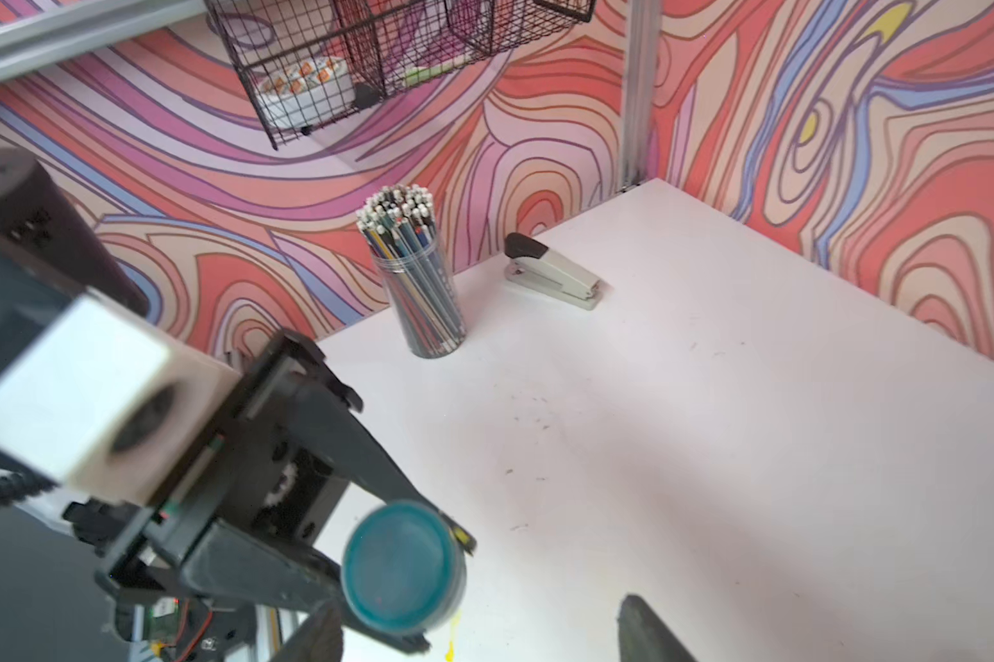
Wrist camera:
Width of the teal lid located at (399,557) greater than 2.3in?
No.
